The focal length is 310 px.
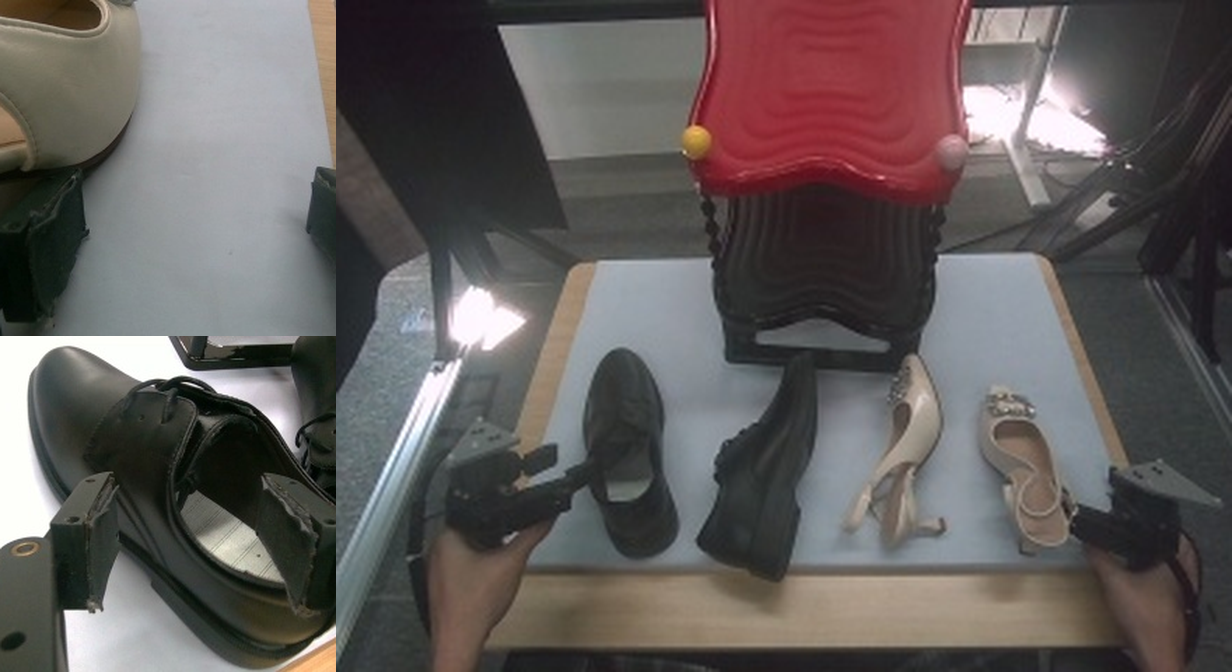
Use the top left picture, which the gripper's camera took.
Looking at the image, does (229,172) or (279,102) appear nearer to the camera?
(229,172)

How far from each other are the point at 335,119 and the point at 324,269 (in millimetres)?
100

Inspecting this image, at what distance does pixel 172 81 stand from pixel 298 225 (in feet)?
0.30

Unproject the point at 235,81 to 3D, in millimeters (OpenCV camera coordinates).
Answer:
(35, -44, 155)

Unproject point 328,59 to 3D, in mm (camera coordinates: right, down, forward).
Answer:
(106, -72, 200)

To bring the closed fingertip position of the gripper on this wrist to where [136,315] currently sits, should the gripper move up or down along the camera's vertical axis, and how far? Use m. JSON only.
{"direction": "down", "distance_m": 0.037}

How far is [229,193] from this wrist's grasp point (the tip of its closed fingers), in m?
0.01

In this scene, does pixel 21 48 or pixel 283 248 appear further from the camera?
pixel 283 248

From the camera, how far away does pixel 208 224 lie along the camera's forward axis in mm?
107

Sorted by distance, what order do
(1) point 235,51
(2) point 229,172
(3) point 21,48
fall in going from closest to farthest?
1. (3) point 21,48
2. (2) point 229,172
3. (1) point 235,51

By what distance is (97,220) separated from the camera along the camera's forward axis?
0.355 ft

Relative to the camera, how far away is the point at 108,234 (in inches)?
4.13

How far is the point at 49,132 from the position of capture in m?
0.09

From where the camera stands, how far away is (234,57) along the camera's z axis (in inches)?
6.62

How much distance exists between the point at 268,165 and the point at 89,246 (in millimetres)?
75

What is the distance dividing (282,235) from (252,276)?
1.8 cm

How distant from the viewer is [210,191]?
115 millimetres

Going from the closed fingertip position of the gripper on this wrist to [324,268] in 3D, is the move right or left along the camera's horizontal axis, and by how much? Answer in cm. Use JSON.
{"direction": "right", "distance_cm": 3.9}

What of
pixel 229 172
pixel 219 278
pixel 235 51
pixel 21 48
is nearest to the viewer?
pixel 21 48

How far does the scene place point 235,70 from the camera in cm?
16.1

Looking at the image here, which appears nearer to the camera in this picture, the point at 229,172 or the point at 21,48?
the point at 21,48

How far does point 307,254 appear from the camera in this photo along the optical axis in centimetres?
10.0

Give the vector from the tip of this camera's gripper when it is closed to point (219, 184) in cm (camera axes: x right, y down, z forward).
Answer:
(1.0, 0.0, 0.5)

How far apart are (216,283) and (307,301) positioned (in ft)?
0.09

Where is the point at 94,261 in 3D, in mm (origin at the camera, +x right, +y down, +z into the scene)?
(-24, 30, 99)

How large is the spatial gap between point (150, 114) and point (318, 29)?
164 mm

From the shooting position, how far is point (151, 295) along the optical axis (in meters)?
0.09
